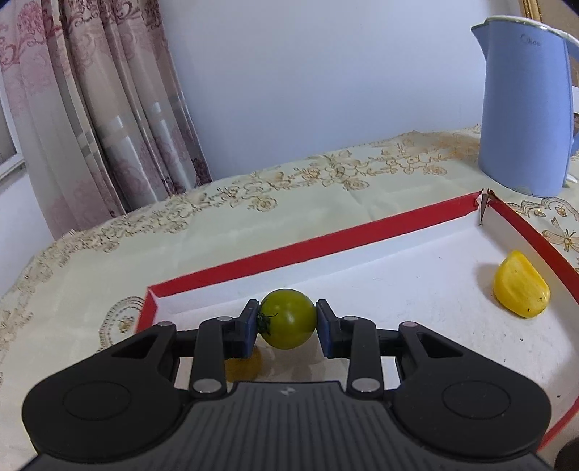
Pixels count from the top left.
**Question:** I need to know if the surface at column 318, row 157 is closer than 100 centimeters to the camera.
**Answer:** Yes.

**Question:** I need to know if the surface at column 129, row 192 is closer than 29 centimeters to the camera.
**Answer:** No.

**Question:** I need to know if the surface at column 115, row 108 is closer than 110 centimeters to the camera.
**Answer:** Yes.

